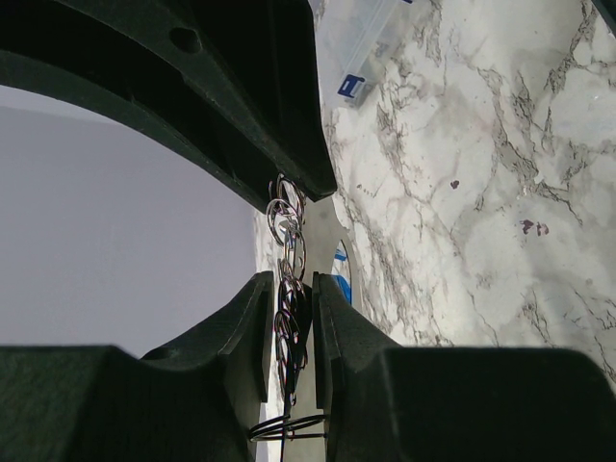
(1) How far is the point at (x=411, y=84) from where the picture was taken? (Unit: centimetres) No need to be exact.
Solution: 39 cm
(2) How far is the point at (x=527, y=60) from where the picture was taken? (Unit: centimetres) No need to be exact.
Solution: 27 cm
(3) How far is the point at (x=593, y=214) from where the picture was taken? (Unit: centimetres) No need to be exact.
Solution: 22 cm
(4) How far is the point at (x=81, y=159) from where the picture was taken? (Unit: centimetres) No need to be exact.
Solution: 79 cm
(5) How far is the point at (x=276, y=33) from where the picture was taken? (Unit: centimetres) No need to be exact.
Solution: 15 cm
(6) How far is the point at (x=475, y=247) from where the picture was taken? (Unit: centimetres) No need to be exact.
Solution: 30 cm
